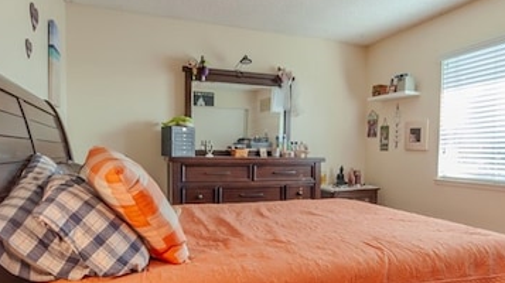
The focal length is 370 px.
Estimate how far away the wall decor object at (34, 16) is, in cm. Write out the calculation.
Edge pixels: (32, 1), (35, 31)
True span: about 18.3 cm
Span in the image = sqrt((35 - 32)^2 + (31 - 1)^2) = 30 px
Distance from the camera = focal length * true span / span in the image = 370 * 18.3 / 30 = 225.7 cm
